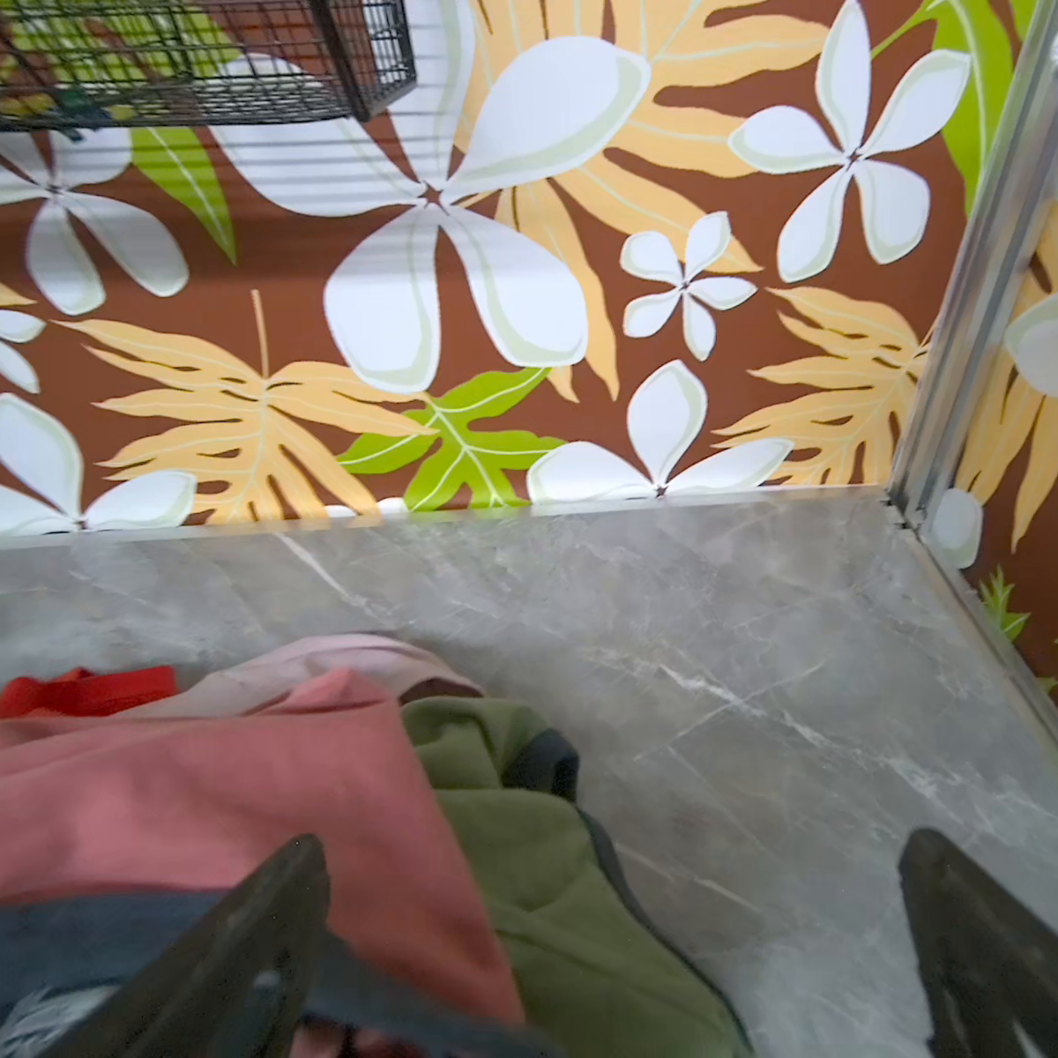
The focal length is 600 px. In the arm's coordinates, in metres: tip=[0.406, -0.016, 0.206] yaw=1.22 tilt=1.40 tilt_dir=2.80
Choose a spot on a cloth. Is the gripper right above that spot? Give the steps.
Cloth: at (614, 994)
Spot straight below the gripper: below the picture
Error right in the picture ≈ 0.001 m
Error up in the picture ≈ 0.025 m
Picture right, in the arm's axes = (cos(yaw), sin(yaw)) = (cos(1.22), sin(1.22)) = (0.344, 0.939)
Picture up, in the arm's axes = (-sin(yaw), cos(yaw)) = (-0.939, 0.344)
Move = error right * picture right + error up * picture up = 0.001 * (0.344, 0.939) + 0.025 * (-0.939, 0.344) = (-0.023, 0.010) m
Target = tip + move = (0.406, -0.016) + (-0.023, 0.010) = (0.383, -0.006) m
Length of the move = sqrt((-0.023)^2 + 0.010^2) = 0.025 m
Lined up (within 0.02 m)? 0.025 >= 0.02, so no
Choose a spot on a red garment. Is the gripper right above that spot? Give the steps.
Red garment: at (131, 689)
Spot straight below the gripper: below the picture
Error right in the picture ≈ -0.265 m
Error up in the picture ≈ 0.170 m
Picture right, in the arm's axes = (cos(yaw), sin(yaw)) = (cos(1.22), sin(1.22)) = (0.344, 0.939)
Picture up, in the arm's axes = (-sin(yaw), cos(yaw)) = (-0.939, 0.344)
Move = error right * picture right + error up * picture up = -0.265 * (0.344, 0.939) + 0.170 * (-0.939, 0.344) = (-0.251, -0.190) m
Target = tip + move = (0.406, -0.016) + (-0.251, -0.190) = (0.155, -0.206) m
Length of the move = sqrt((-0.251)^2 + (-0.190)^2) = 0.315 m
Lined up (within 0.02 m)? 0.315 >= 0.02, so no
